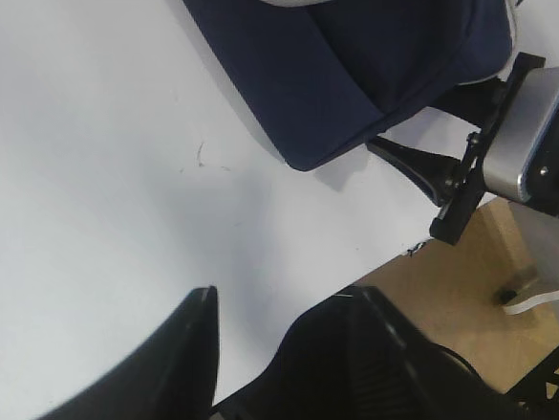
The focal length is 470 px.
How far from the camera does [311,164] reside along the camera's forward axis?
1.136 ft

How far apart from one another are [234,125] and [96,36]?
12.8cm

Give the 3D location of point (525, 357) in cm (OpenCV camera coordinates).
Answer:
(72.9, 43.6, 142.6)

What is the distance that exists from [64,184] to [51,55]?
0.10 m

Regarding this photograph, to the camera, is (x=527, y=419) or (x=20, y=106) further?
(x=20, y=106)

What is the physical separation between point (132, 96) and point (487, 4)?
263 mm

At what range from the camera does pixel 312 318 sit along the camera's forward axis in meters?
0.42

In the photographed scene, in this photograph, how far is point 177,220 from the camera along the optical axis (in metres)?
0.38

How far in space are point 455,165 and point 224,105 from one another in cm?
20.8

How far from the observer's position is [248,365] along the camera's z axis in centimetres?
39.4

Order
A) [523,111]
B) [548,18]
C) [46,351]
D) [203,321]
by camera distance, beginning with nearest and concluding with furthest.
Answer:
[203,321], [523,111], [46,351], [548,18]

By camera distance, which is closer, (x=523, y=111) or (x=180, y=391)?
(x=180, y=391)

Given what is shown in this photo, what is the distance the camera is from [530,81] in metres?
0.24

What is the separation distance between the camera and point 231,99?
1.313 feet

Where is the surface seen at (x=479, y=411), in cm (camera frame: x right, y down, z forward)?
(2.8, 2.9, 6.9)

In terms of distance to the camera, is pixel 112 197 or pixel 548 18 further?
pixel 548 18

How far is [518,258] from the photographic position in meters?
1.44

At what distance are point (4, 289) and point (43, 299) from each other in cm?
2.7

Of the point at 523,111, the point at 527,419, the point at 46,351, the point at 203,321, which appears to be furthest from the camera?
the point at 46,351

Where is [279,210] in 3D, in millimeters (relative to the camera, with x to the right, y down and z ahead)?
(0, 0, 410)

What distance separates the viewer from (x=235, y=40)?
33.4 centimetres

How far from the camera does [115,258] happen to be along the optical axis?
36.4cm

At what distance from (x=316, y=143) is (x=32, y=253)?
0.22 metres
